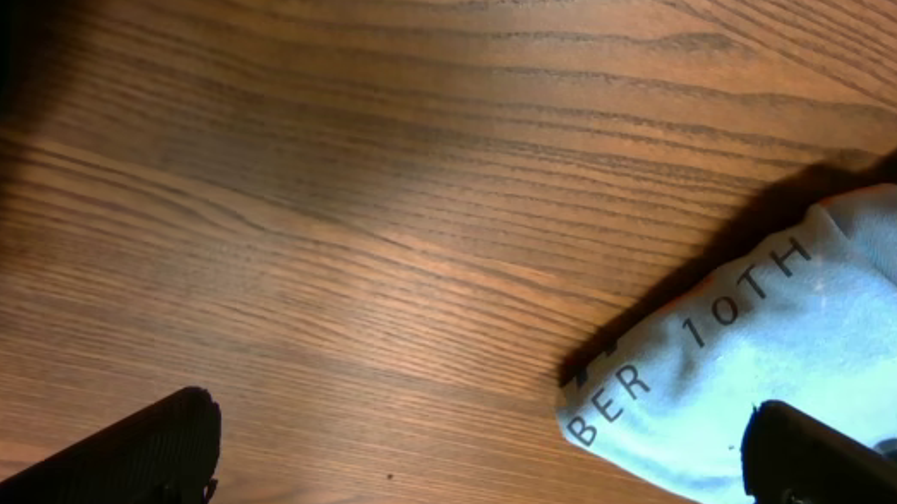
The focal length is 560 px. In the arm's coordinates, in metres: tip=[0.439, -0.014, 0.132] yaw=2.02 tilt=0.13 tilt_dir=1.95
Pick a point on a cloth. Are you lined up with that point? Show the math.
Cloth: pixel (848, 324)
Where the gripper would land: (438, 151)
Error right in the picture: about 0.164 m
Error up in the picture: about -0.065 m
Picture right, in the arm's axes = (cos(yaw), sin(yaw)) = (cos(2.02), sin(2.02)) = (-0.434, 0.901)
Picture up, in the arm's axes = (-sin(yaw), cos(yaw)) = (-0.901, -0.434)
Move = error right * picture right + error up * picture up = 0.164 * (-0.434, 0.901) + (-0.065) * (-0.901, -0.434) = (-0.013, 0.176) m
Target = tip + move = (0.439, -0.014) + (-0.013, 0.176) = (0.426, 0.162) m
Length of the move = sqrt((-0.013)^2 + 0.176^2) = 0.176 m
Lined up (within 0.02 m)? 0.176 >= 0.02, so no
